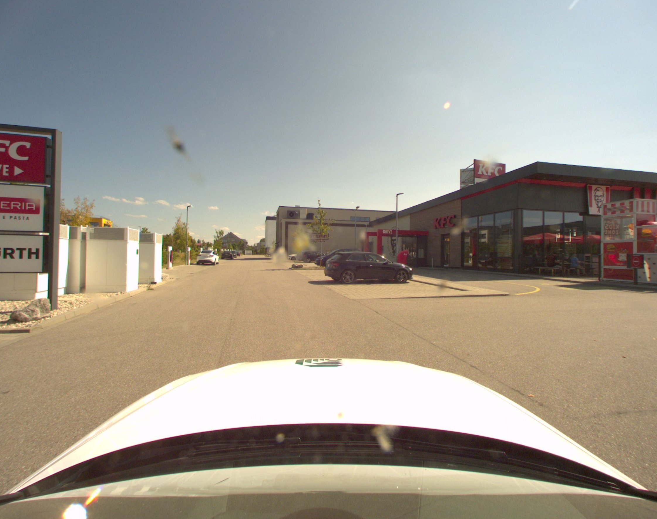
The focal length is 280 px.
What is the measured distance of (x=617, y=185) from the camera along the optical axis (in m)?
20.1

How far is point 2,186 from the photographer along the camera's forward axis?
20.3ft

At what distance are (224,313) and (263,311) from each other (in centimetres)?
92

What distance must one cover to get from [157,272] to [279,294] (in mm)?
6801

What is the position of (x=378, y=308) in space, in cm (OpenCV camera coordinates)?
(124, 123, 732)

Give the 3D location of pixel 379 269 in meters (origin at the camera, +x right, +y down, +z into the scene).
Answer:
(2.26, 0.42, 12.98)

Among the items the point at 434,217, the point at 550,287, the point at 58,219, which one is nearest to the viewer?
the point at 58,219

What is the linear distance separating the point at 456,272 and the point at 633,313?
40.5 ft

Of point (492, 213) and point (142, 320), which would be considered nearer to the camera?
point (142, 320)

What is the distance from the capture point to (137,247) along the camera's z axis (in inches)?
412

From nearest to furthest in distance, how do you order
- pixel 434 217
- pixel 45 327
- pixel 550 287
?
pixel 45 327
pixel 550 287
pixel 434 217

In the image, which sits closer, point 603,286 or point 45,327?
point 45,327

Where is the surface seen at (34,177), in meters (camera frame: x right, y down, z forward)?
(-6.98, -1.91, 6.36)

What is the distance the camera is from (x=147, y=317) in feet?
21.5

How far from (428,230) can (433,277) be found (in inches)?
487

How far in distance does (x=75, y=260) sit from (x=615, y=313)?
15.8 m

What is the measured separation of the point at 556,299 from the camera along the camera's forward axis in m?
9.43

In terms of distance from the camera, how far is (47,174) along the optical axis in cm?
640

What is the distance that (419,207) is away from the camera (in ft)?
93.9

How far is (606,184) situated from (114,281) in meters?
28.5

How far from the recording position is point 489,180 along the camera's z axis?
2019cm

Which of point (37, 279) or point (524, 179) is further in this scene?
point (524, 179)

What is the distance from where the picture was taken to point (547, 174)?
693 inches
